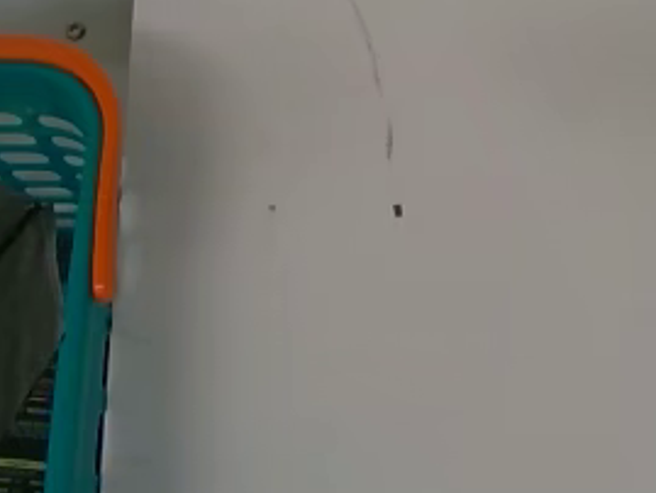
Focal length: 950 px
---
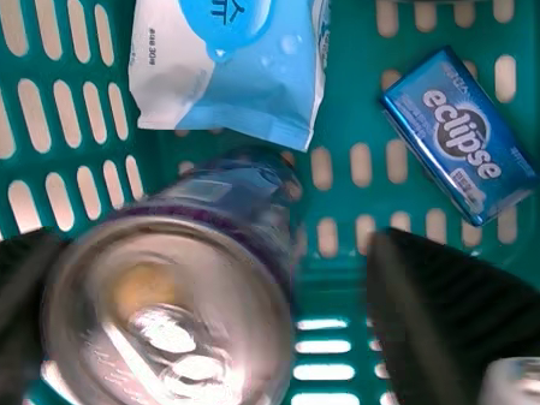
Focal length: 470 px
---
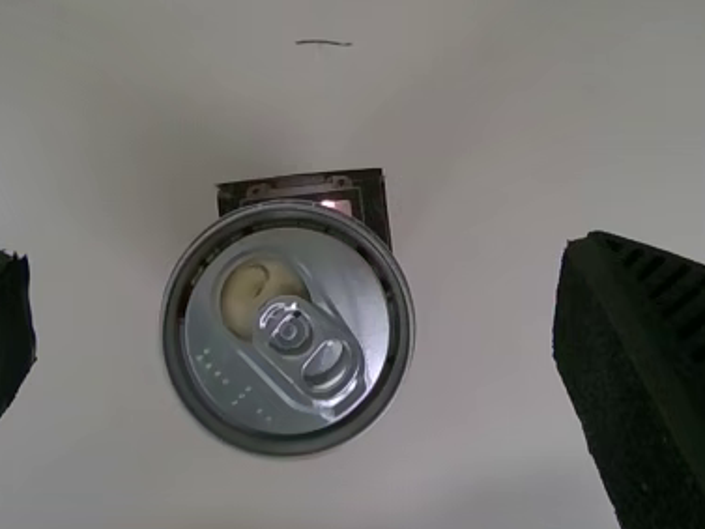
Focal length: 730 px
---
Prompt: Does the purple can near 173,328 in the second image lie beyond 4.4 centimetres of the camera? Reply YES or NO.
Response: YES

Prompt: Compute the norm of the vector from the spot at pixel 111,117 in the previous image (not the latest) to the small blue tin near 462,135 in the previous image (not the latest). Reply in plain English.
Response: The 3D distance between the spot at pixel 111,117 in the previous image (not the latest) and the small blue tin near 462,135 in the previous image (not the latest) comes to 15.7 centimetres.

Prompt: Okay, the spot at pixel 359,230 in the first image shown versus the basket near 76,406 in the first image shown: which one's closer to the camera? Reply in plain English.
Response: Comparing the spot at pixel 359,230 in the first image shown and the basket near 76,406 in the first image shown, the smaller distance from the camera belongs to the basket near 76,406 in the first image shown.

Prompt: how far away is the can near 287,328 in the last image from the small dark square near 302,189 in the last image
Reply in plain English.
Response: The distance of the small dark square near 302,189 in the last image from the can near 287,328 in the last image is about 15.7 centimetres.

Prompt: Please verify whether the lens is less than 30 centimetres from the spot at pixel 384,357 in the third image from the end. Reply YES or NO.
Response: NO

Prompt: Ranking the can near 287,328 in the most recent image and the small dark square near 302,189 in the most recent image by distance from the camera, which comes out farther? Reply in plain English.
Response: Given the can near 287,328 in the most recent image and the small dark square near 302,189 in the most recent image, the farther one from the lens is the small dark square.

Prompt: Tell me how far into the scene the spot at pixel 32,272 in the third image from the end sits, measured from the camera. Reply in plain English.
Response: The range from the camera to the spot at pixel 32,272 in the third image from the end is 11.6 centimetres.

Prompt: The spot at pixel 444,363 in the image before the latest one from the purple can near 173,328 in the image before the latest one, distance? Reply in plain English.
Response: The distance separating the spot at pixel 444,363 in the image before the latest one and the purple can near 173,328 in the image before the latest one is roughly 5.5 centimetres.

